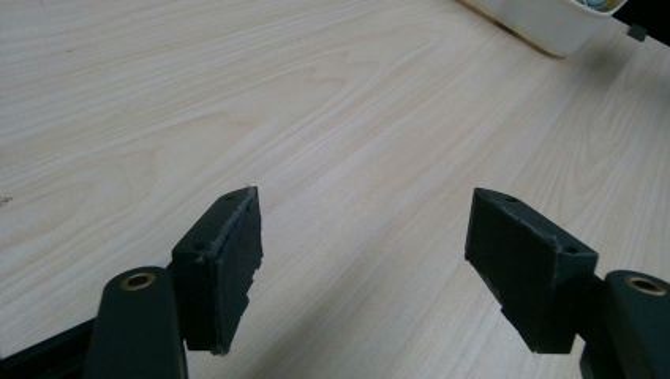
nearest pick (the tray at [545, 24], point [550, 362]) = point [550, 362]
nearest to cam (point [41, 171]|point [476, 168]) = point [41, 171]
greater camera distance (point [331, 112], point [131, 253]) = point [331, 112]
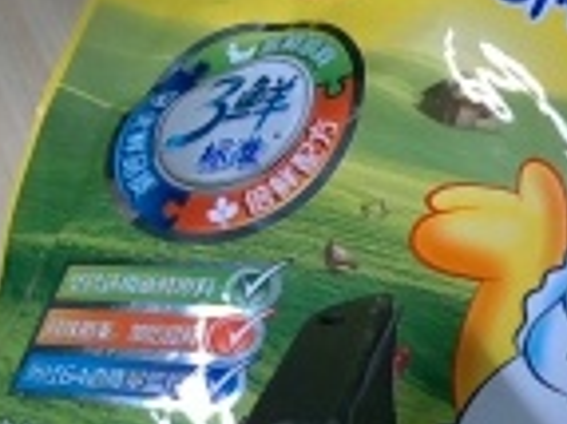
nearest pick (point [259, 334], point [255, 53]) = point [259, 334]
